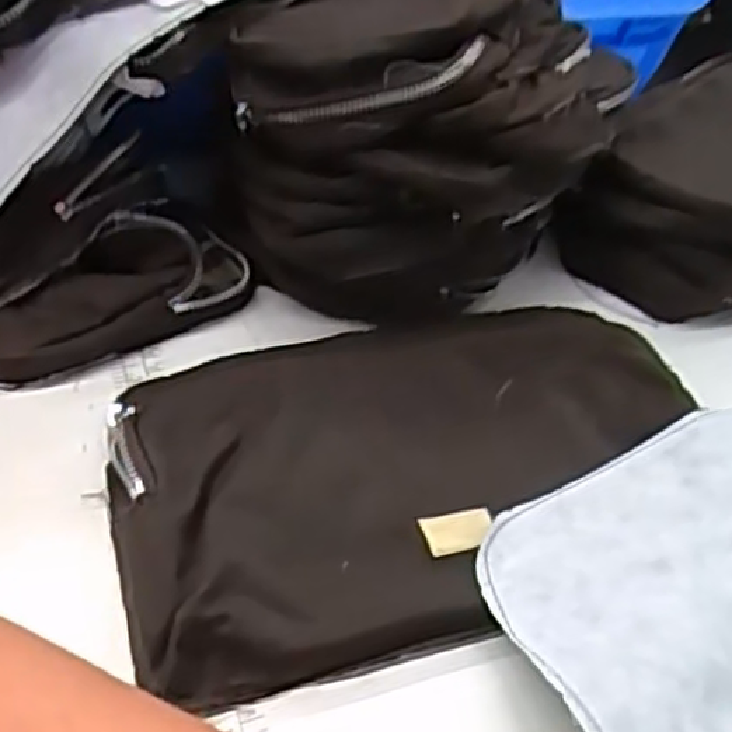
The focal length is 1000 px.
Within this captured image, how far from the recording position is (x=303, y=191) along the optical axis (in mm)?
458

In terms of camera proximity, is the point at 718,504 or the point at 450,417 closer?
the point at 718,504

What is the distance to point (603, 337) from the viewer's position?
1.481 ft

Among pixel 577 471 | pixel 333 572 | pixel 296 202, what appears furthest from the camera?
pixel 296 202

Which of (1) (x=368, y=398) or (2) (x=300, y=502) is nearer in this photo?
(2) (x=300, y=502)

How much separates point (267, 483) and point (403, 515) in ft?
0.173

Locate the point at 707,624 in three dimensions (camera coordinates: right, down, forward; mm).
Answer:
(111, 84, 312)

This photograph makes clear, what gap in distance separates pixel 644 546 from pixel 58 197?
0.296 m

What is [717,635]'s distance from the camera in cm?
30.9

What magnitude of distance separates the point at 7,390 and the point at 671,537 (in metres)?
0.289

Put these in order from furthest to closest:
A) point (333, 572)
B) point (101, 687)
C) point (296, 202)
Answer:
point (296, 202) → point (333, 572) → point (101, 687)

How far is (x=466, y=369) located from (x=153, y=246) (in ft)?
0.507

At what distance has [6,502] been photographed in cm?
42.7

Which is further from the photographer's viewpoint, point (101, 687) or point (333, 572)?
point (333, 572)

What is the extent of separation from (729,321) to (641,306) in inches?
1.76

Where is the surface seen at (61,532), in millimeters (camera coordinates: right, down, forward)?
(-125, 69, 420)

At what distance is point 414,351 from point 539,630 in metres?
0.162

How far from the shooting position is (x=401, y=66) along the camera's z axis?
0.430 meters

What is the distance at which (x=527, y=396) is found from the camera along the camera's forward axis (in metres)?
0.437

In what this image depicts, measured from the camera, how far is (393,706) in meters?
0.331

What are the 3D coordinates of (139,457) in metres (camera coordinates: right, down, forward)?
(-0.087, 0.036, 0.391)

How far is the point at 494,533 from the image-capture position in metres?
0.368

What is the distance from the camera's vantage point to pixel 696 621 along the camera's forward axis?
314 mm
